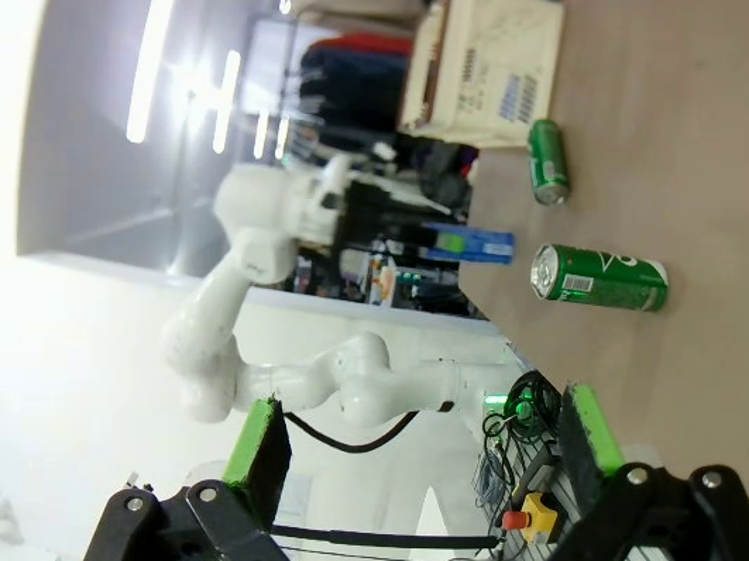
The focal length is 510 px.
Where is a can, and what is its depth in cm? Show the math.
Location: (566, 274)
Edges: (596, 305), (602, 252)
Size in the image = √((602 − 596)² + (305 − 252)²) = 53 px
Real size ≈ 4.9 cm
Depth = focal length × real size / size in the image = 510 × 4.9 / 53 = 47.2 cm
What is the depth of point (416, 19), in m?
2.357
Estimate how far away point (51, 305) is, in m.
1.679
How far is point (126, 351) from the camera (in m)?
1.736
